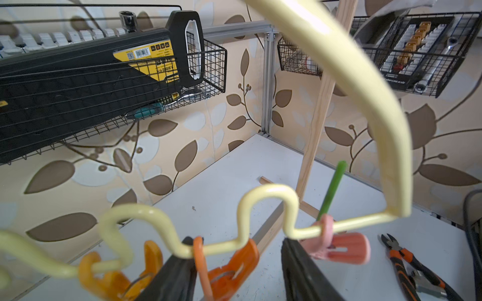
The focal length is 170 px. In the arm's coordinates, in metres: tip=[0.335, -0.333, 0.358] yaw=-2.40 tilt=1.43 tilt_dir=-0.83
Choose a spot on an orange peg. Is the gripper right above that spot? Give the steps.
Orange peg: at (232, 263)
Spot straight below the gripper: (240, 244)
Error right in the picture ~ -0.005 m
Error up in the picture ~ -0.004 m
Picture right, in the arm's axes = (cos(yaw), sin(yaw)) = (cos(-2.40), sin(-2.40)) = (-0.737, -0.675)
Picture up, in the arm's axes = (-sin(yaw), cos(yaw)) = (0.675, -0.737)
Move = error right * picture right + error up * picture up = -0.005 * (-0.737, -0.675) + (-0.004) * (0.675, -0.737) = (0.001, 0.006) m
Goal = tip + move = (0.335, -0.333) + (0.001, 0.006) = (0.336, -0.327) m
Length of the move = sqrt(0.001**2 + 0.006**2) = 0.006 m
Lined up (within 0.02 m)? 0.006 < 0.02, so yes
